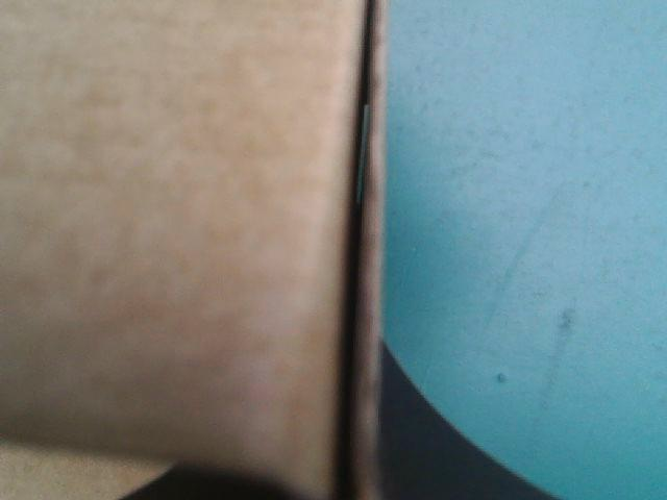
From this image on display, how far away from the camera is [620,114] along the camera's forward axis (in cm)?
21.8

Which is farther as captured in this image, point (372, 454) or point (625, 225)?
point (625, 225)

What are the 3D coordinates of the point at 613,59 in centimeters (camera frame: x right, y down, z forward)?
(11.7, -6.9, 21.6)

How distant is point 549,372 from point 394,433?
7.11 inches

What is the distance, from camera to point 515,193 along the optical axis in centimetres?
22.5

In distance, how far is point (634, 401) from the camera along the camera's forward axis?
227 mm

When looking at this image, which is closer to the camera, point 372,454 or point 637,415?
point 372,454

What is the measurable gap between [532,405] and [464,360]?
0.04 metres

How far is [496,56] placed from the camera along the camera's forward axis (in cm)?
22.2

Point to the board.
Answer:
[178,229]

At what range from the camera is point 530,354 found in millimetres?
230

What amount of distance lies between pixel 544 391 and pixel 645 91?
13.5cm

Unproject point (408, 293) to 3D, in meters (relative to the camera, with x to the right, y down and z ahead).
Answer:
(0.035, 0.031, 0.235)

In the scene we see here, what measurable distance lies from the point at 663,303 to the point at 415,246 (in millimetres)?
107

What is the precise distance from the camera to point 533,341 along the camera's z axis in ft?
0.75

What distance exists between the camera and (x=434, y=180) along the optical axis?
229mm

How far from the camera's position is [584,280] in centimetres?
22.5
